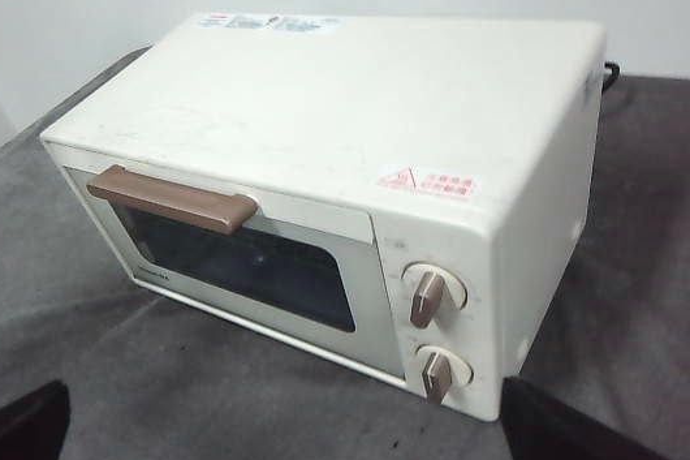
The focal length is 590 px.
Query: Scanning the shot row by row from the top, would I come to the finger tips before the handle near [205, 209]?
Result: No.
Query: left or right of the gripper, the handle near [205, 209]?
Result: Left.
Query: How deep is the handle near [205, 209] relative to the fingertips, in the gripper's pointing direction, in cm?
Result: 24.6cm.
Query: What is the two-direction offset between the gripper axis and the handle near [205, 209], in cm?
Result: Left by 4.9cm / down by 3.2cm.
